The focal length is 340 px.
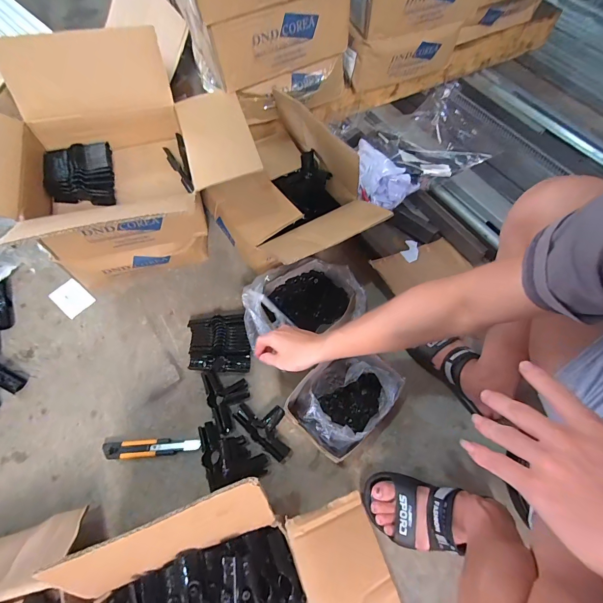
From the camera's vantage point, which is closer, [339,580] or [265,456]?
[339,580]

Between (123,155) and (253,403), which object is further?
(123,155)

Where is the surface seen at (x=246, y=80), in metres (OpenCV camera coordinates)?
(-0.121, -0.485, 0.734)

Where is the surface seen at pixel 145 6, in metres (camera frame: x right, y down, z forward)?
(-0.438, -0.829, 0.942)

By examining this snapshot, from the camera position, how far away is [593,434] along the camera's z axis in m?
0.234

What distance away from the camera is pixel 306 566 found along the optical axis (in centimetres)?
48.5

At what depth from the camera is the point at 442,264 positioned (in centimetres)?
87.4

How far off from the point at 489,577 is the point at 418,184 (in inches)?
31.50

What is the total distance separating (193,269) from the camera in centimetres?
84.2

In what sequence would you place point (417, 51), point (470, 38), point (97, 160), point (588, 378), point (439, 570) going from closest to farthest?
point (588, 378) → point (439, 570) → point (97, 160) → point (417, 51) → point (470, 38)

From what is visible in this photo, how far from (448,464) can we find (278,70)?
90.6 centimetres

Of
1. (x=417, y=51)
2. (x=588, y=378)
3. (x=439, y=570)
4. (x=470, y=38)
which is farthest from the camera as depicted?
(x=470, y=38)

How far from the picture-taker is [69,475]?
644mm

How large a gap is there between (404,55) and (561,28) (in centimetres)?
98.4

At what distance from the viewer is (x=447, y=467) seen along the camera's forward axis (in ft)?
2.139

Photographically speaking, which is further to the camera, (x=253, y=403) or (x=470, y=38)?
(x=470, y=38)

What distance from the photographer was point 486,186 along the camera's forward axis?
0.904 meters

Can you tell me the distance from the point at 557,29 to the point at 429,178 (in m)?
1.082

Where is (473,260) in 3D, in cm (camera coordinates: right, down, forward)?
(45.2, -10.9, 88.3)

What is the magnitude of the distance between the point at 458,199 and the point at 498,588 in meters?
0.817

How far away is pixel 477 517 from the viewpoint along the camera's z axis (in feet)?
1.665

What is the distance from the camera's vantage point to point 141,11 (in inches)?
37.79

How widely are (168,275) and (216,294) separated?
0.428 feet
